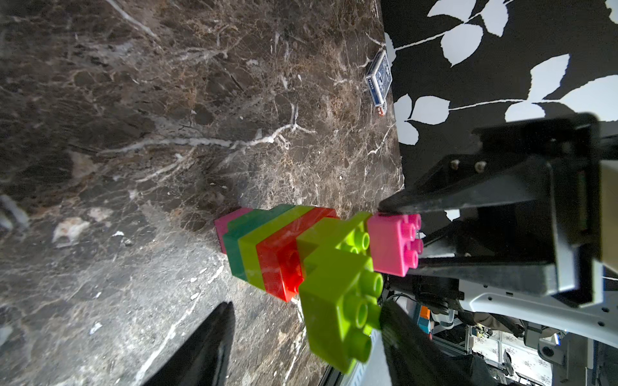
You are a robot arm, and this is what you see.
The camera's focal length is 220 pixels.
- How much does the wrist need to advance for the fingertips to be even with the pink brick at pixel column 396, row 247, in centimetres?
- Around 3.5 cm
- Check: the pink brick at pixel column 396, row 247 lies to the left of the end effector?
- No
